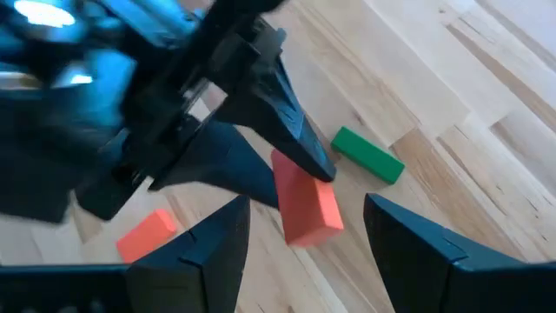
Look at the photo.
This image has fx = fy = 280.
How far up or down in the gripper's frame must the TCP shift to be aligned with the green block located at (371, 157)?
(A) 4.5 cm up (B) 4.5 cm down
B
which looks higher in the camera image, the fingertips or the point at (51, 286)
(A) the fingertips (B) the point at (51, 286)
A
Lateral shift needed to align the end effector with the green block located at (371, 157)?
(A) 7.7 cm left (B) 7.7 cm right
B
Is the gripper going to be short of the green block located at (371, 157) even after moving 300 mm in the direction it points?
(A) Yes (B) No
B
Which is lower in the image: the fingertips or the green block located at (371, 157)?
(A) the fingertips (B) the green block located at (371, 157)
A
